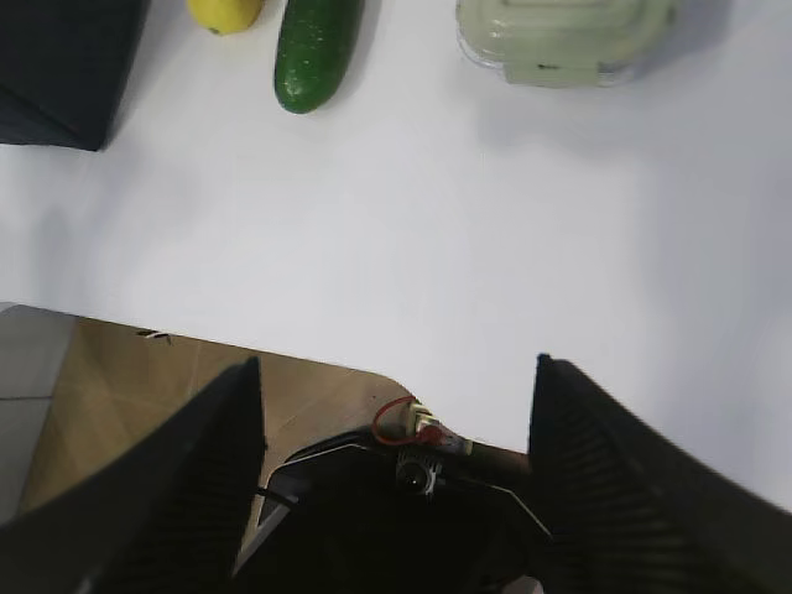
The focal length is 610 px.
In the wrist view, the vertical jog that puts the tool tip in line with the lunch box at (563, 37) is 56 millimetres up.
Measured sideways from the fingers, the position of the lunch box at (563, 37) is 84 millimetres to the right.
To be level with the lunch box at (563, 37), the gripper must still advance 204 millimetres.
